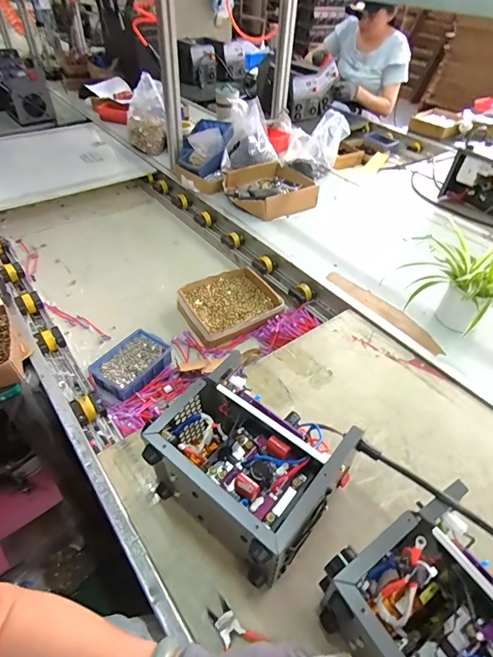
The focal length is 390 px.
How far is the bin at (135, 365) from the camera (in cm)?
81.2
